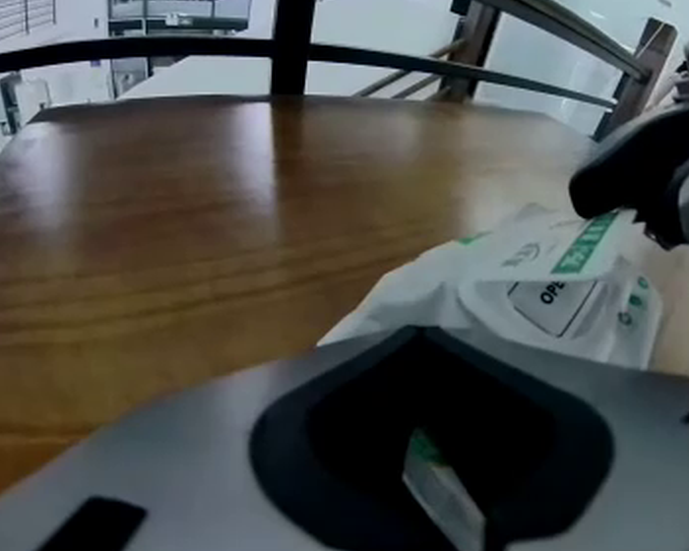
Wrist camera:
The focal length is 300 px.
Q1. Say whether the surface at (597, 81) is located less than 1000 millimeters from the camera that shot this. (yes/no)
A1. no

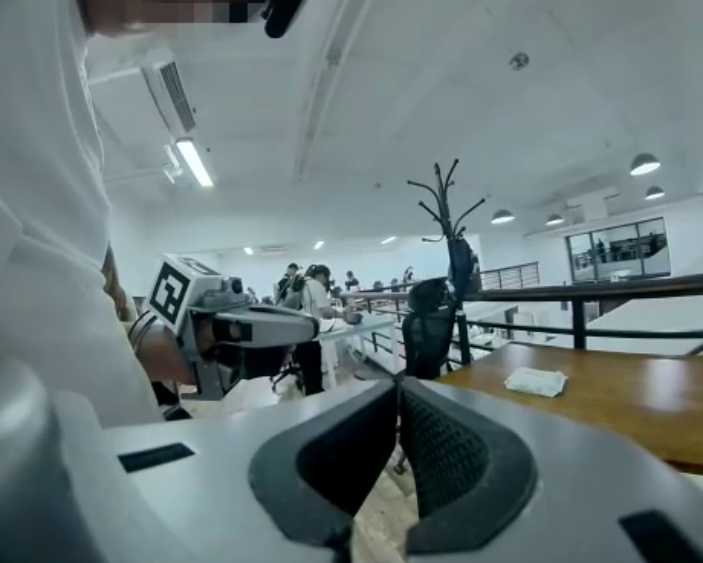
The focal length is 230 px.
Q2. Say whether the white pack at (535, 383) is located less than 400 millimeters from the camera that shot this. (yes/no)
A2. no

